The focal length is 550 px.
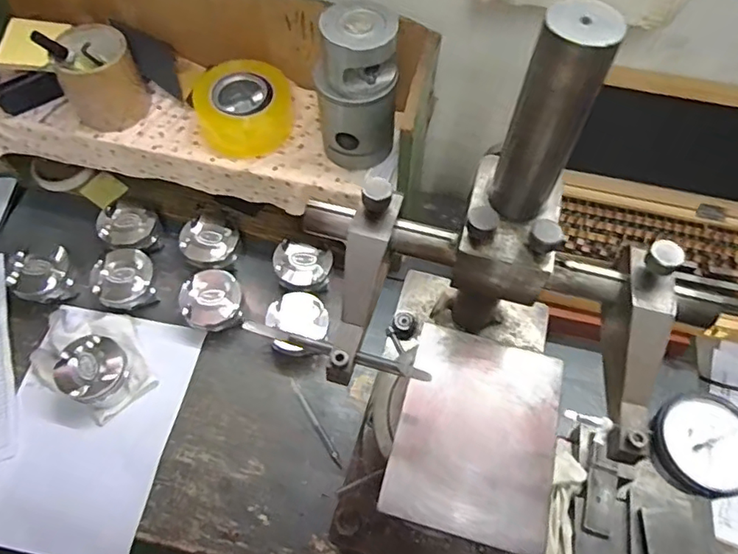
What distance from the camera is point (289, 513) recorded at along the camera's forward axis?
24.88 inches

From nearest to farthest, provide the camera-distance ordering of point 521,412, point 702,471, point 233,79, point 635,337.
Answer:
point 702,471
point 635,337
point 521,412
point 233,79

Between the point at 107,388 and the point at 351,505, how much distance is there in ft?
1.262

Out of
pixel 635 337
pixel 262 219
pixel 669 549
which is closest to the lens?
pixel 635 337

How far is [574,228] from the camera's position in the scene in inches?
29.14

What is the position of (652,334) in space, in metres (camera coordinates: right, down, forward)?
(0.166, 0.034, 0.321)

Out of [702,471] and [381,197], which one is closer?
[702,471]

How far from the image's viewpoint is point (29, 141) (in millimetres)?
715

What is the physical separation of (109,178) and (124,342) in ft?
0.873

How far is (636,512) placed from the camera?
0.588m

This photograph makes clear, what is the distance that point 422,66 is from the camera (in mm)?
603

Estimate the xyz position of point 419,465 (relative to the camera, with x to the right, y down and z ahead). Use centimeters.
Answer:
(3.2, 11.8, 34.3)

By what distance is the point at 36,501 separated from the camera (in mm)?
632

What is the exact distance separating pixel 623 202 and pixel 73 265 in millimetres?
751

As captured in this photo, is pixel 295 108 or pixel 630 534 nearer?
pixel 630 534

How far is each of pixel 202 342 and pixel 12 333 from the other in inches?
9.56

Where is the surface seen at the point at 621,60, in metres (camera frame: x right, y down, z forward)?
(0.281, -0.241, 0.610)

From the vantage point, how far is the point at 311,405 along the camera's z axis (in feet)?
2.334

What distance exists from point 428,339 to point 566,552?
1.084 ft

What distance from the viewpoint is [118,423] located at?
26.64 inches

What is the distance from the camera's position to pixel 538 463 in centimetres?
34.7

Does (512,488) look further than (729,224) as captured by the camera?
No

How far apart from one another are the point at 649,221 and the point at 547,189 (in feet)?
1.581
